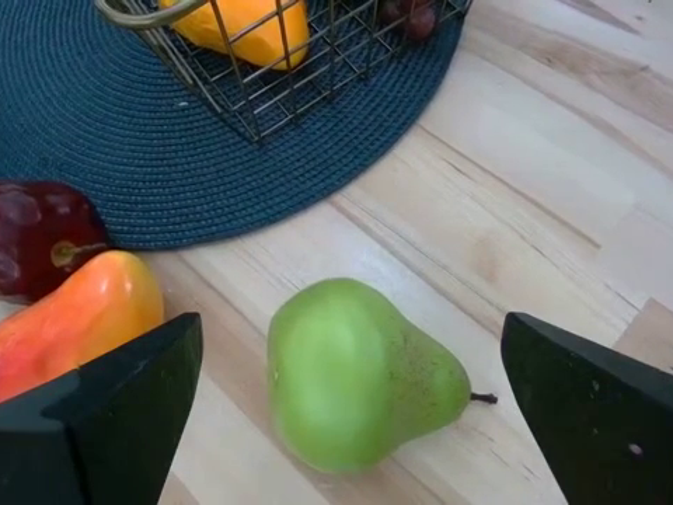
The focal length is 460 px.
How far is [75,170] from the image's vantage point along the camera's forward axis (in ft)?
0.909

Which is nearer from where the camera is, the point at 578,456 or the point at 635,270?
the point at 578,456

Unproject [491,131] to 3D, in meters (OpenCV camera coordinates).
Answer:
(0.086, -0.068, 0.261)

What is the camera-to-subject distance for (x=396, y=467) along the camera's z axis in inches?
8.10

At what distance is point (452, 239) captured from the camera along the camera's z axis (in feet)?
0.790

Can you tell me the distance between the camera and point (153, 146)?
0.910 ft

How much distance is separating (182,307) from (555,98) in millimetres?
237

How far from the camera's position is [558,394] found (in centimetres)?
8.7

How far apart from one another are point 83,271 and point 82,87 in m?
0.165

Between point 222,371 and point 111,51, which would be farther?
point 111,51

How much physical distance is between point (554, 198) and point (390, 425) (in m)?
0.152

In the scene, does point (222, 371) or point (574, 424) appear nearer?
point (574, 424)

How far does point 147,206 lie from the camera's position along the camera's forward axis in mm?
263

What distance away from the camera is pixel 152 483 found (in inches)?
3.19

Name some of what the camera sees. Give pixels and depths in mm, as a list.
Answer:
- green pear (356, 372): 160 mm

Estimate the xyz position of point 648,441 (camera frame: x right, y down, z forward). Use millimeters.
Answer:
(45, 27, 67)

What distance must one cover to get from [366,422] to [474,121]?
0.599ft

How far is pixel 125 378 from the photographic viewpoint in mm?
72
